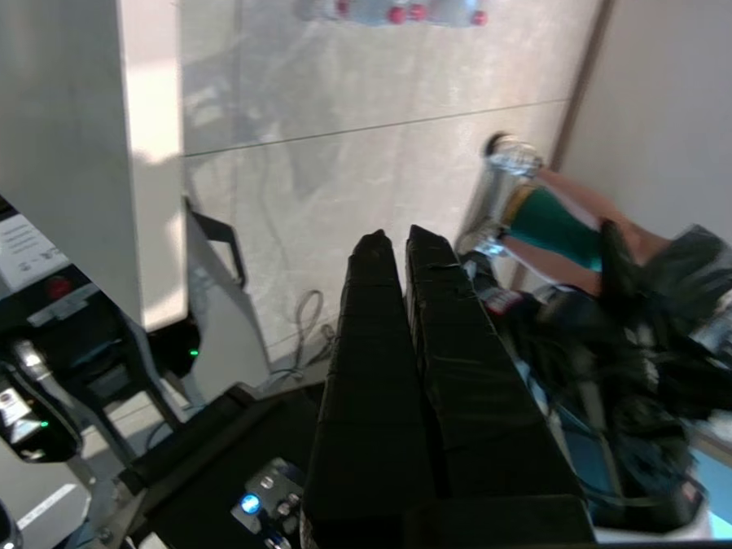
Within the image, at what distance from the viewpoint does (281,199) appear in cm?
131.2

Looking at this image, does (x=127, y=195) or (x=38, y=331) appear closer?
(x=127, y=195)

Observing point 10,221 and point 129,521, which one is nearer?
point 129,521

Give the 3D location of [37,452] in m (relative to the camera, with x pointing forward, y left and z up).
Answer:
(0.806, 0.515, -0.278)

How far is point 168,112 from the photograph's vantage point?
16.7 cm

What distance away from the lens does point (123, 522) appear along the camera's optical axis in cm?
44.4

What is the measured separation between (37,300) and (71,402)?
0.193 meters

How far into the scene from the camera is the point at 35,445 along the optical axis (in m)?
0.810

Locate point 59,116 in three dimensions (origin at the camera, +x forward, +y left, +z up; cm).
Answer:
(19.1, 11.3, 5.8)

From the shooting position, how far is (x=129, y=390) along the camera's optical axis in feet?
2.810

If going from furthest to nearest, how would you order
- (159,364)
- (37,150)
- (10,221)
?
(159,364), (10,221), (37,150)

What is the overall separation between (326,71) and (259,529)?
1.041m

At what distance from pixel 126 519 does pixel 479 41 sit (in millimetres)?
1548

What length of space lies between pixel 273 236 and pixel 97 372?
0.609m

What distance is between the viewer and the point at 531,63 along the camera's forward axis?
1.862 m

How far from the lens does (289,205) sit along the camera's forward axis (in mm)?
1344

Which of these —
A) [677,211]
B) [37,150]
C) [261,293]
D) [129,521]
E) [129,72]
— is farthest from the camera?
[677,211]

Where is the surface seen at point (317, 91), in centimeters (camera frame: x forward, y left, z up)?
(121.8, 11.5, 42.1)

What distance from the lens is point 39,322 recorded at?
71.9 centimetres

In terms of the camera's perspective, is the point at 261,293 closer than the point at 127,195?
No

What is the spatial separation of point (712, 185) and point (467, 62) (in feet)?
3.211

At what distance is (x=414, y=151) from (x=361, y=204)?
0.794ft

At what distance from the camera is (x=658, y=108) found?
1882 mm
